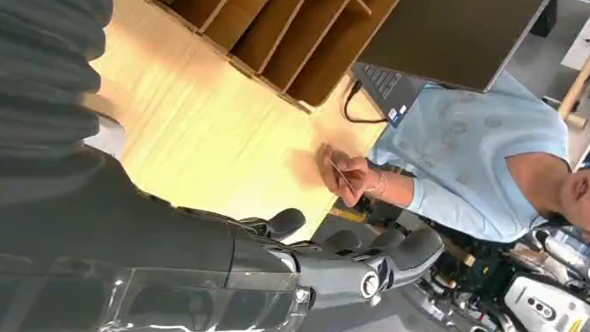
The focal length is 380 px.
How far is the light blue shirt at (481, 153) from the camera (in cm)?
97.5
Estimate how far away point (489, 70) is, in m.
0.334
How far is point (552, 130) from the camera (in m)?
0.915
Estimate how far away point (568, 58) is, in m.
2.363
